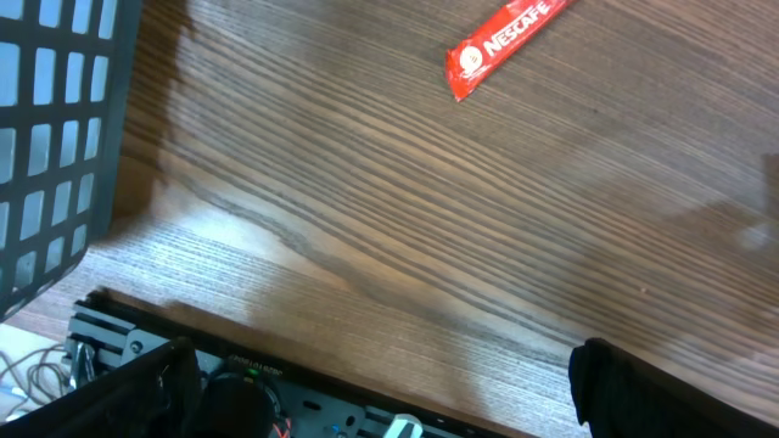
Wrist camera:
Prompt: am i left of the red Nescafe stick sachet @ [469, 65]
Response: Yep

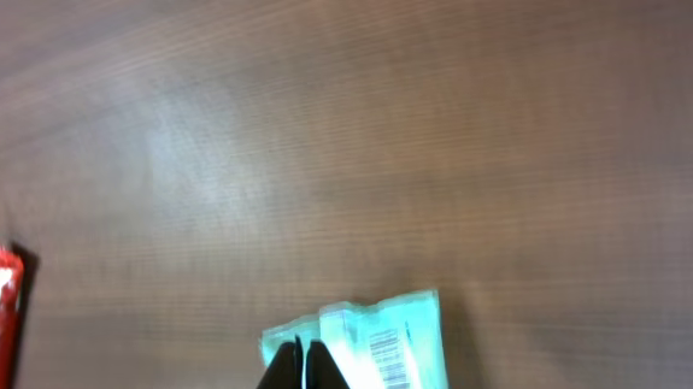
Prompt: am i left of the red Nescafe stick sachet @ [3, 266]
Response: Nope

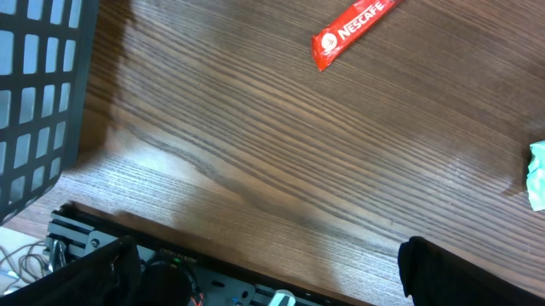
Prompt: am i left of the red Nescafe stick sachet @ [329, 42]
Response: Yep

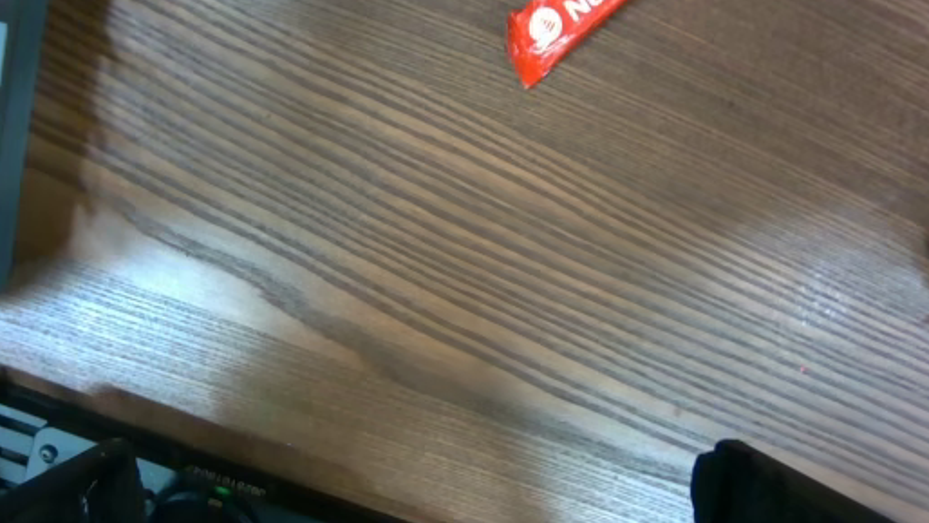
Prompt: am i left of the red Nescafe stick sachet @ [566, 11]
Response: Yep

